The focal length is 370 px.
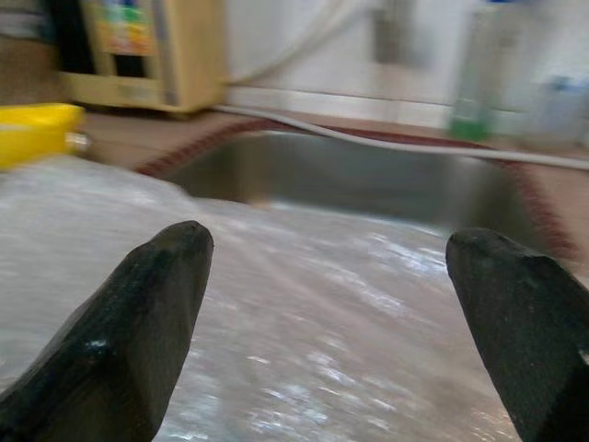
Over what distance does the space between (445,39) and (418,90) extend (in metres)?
0.078

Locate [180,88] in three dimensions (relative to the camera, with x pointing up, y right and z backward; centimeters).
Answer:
(18.1, -16.0, -52.9)

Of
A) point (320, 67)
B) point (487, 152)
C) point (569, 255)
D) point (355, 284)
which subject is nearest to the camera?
point (355, 284)

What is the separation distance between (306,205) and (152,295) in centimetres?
55.2

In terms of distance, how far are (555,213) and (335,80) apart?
38.5cm

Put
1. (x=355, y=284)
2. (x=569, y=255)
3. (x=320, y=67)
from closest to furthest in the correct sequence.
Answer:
(x=355, y=284) → (x=569, y=255) → (x=320, y=67)

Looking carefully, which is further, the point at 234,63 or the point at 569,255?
the point at 234,63

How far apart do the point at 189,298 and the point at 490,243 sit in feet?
0.232

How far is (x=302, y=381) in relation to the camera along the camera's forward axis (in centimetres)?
13.0

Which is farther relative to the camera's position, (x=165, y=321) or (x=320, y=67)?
(x=320, y=67)

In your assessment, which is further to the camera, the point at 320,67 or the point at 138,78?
the point at 320,67

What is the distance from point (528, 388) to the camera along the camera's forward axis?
6.8 centimetres

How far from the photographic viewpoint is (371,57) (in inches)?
22.43

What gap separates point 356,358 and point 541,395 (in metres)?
0.078

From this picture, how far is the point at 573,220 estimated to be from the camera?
325 millimetres

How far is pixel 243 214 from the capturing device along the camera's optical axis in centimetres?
23.7

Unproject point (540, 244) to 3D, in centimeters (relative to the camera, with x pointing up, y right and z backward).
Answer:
(-2.7, 22.4, -32.7)

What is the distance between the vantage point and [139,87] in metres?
0.537

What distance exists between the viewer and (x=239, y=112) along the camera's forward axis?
2.004ft

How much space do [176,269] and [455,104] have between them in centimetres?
53.9

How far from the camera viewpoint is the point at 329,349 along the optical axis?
0.140 m

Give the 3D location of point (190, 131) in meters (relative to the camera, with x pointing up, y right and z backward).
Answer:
(0.119, -0.146, -0.528)

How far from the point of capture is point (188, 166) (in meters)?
0.464
